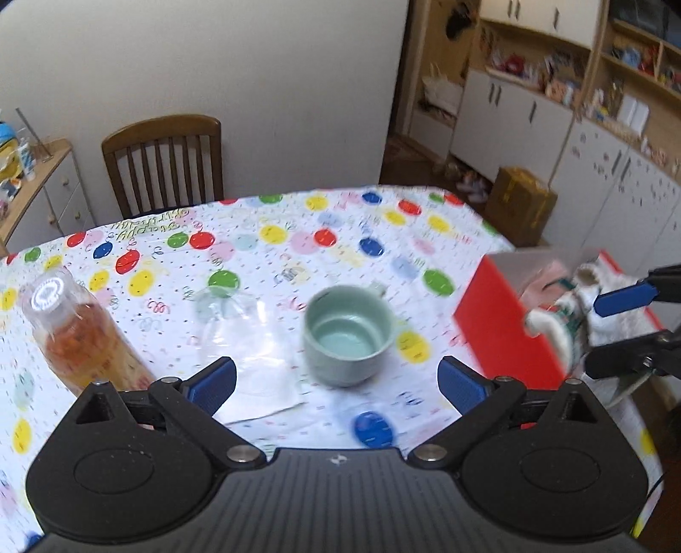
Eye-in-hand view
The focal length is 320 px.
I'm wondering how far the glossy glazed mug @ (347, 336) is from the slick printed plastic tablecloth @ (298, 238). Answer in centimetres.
Roughly 20.1 cm.
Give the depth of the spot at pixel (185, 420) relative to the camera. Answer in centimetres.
Roughly 6.9 cm.
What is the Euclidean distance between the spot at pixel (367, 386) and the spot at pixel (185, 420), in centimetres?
Roughly 26.6 cm.
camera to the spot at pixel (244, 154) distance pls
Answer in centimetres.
Roughly 109.3 cm.
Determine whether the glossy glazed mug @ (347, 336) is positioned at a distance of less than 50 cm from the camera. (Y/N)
Y.
